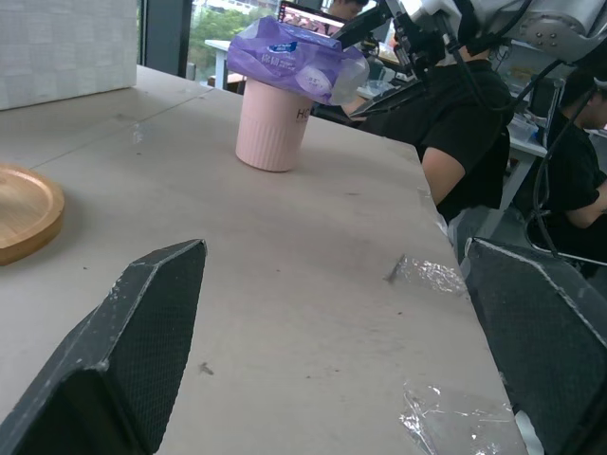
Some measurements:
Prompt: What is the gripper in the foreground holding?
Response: The gripper isn't holding anything.

Prompt: Tell me the distance from the viewpoint to the spot located at column 272, row 128. [centimetres] Round it. Use a full sentence.
Response: From the look of it, the spot located at column 272, row 128 is 41 cm from the camera.

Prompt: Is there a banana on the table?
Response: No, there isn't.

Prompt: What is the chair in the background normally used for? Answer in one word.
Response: Sitting

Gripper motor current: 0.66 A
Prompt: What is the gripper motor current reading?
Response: The gripper motor current is 0.66 A.

